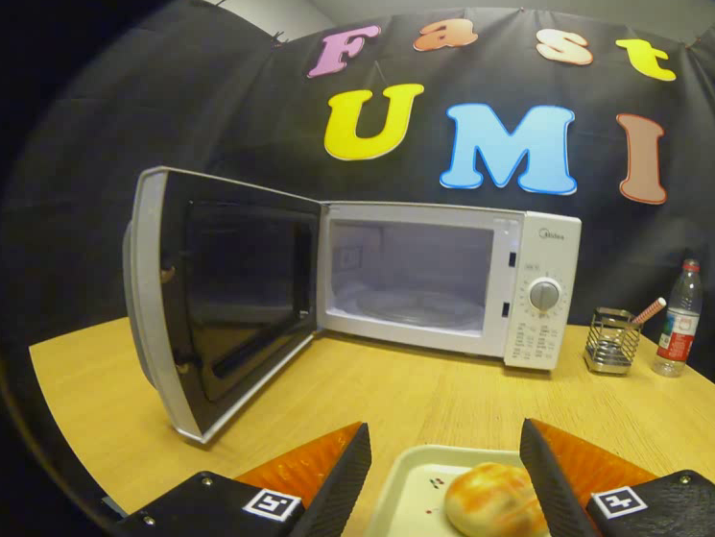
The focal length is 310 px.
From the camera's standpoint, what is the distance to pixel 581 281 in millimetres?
593

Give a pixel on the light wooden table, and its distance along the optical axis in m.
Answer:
(420, 398), 0.317 m

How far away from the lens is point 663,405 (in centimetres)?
21.4

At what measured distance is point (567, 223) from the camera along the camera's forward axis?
0.319 metres

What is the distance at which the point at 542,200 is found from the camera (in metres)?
0.623

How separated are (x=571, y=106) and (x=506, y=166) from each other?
288 mm

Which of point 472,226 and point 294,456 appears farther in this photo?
point 472,226

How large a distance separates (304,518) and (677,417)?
0.425 m

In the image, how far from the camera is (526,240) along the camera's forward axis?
34.9 cm

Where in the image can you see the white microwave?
[450, 282]

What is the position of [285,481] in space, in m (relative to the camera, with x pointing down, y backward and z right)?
(0.080, -0.082, -0.032)

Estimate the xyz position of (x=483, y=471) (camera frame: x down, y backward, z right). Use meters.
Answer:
(0.139, -0.139, 0.066)

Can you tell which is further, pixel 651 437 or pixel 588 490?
pixel 651 437

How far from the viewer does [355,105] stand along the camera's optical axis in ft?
2.782

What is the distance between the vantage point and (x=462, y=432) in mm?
243

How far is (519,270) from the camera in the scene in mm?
356

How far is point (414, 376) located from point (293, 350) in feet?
0.583

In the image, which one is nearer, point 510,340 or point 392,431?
point 392,431

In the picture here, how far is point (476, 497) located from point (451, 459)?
0.073 meters

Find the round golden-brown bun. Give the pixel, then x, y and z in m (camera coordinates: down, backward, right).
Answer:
[495, 501], at (0.145, -0.112, 0.064)
